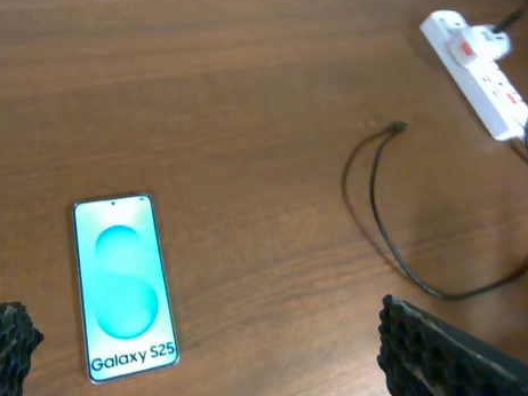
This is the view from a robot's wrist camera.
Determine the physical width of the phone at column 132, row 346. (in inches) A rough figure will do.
Around 3 inches.
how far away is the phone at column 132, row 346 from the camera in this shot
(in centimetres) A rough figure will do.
Around 29 centimetres.
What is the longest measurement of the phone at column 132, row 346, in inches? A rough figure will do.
Around 6 inches.
